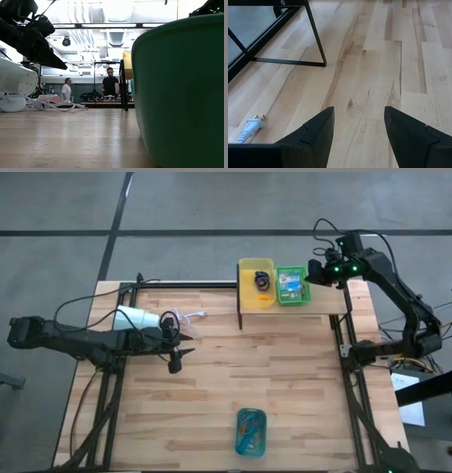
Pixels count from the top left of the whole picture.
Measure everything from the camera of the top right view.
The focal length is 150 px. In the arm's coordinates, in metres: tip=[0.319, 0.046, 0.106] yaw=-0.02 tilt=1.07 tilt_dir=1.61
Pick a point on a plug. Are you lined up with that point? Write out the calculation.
Plug: pixel (252, 126)
Where the gripper would land if it went straight down: (363, 159)
Offset right in the picture ≈ -0.168 m
Offset up in the picture ≈ 0.047 m
Picture right, in the arm's axes = (cos(yaw), sin(yaw)) = (cos(-0.02), sin(-0.02)) = (1.000, -0.020)
Picture up, in the arm's axes = (-sin(yaw), cos(yaw)) = (0.020, 1.000)
Move = offset right × picture right + offset up × picture up = -0.168 × (1.000, -0.020) + 0.047 × (0.020, 1.000) = (-0.167, 0.050) m
Target = tip + move = (0.319, 0.046) + (-0.167, 0.050) = (0.152, 0.096) m
Length of the move = √((-0.167)² + 0.050²) = 0.174 m
Lined up (within 0.02 m)? 0.174 ≥ 0.02, so no
